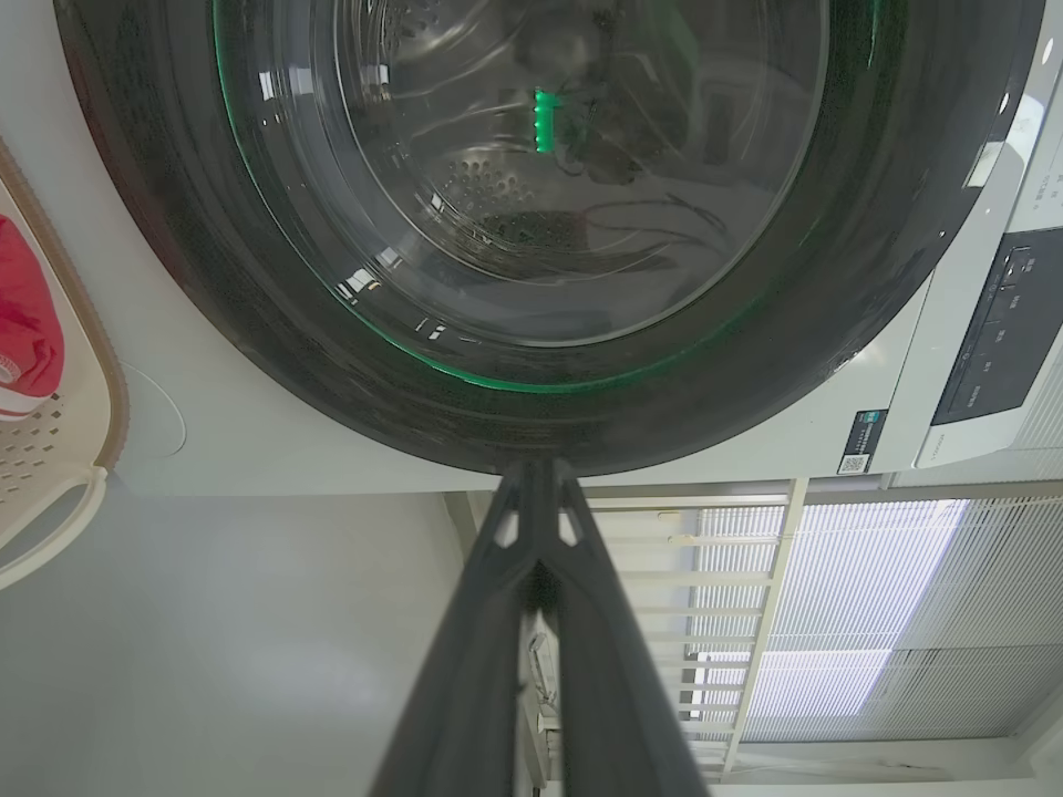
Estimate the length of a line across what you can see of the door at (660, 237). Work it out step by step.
True size ≈ 46.1 cm
Edge pixels: (145, 237), (955, 237)
Size in the image = 955 − 145 = 810 px
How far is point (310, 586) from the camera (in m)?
0.910
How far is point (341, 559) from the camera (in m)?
1.017
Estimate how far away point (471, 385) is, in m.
0.375
